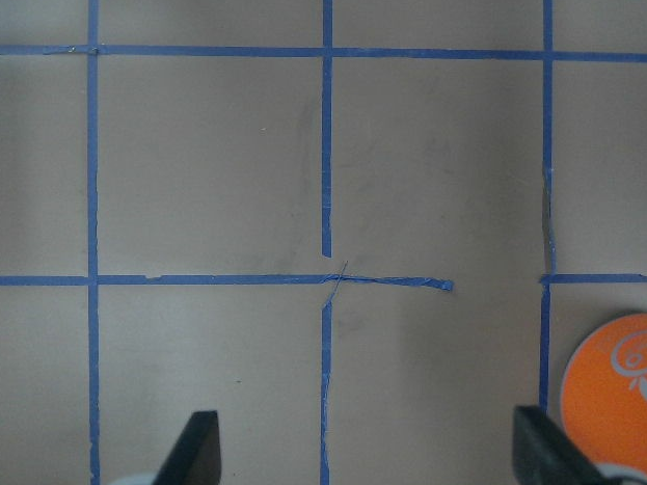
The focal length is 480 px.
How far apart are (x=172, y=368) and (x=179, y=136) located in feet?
0.80

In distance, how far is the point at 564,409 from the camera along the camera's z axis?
502 millimetres

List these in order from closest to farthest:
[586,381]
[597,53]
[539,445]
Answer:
1. [539,445]
2. [586,381]
3. [597,53]

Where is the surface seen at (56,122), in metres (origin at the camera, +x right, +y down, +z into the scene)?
(-0.276, -0.125, 0.500)

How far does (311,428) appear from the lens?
51.7 cm

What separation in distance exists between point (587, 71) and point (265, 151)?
0.35 m

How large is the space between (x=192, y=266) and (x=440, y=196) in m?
0.27

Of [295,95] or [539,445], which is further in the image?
[295,95]

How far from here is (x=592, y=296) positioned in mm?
522

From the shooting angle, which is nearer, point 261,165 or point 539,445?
point 539,445

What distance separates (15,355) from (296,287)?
304mm

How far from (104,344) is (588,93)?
0.58m

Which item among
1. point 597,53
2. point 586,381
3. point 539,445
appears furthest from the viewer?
point 597,53

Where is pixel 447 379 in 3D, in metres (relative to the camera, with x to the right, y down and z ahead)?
(0.134, 0.148, 0.520)

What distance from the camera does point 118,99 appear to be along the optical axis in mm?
501

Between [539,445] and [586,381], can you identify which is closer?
[539,445]

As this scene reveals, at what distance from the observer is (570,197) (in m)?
0.52

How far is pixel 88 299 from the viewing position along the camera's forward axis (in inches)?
19.93

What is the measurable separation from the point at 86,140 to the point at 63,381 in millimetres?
254

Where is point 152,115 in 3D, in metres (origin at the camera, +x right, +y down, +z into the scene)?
(-0.178, -0.132, 0.503)

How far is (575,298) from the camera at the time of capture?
522 millimetres

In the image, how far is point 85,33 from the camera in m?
0.50

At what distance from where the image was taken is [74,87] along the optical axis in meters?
0.50
